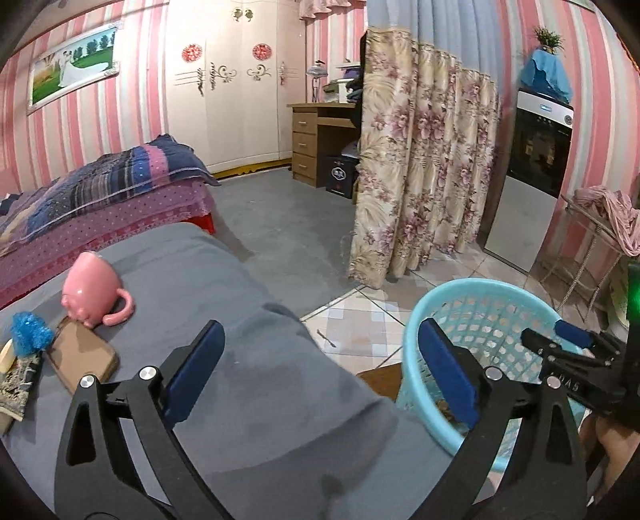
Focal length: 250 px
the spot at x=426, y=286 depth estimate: 103.5cm
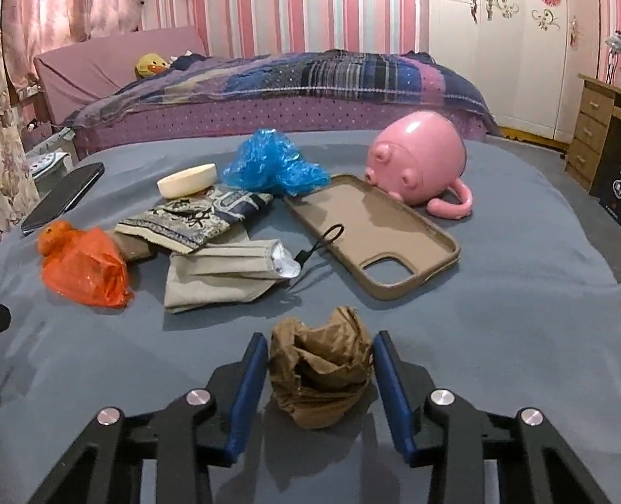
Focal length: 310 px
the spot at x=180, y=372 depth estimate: 14.7cm
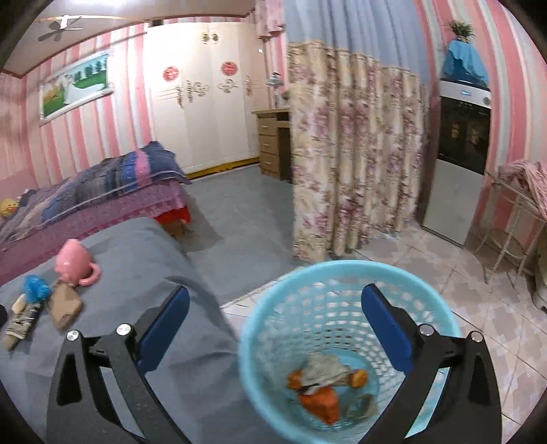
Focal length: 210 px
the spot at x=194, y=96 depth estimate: 206.6cm
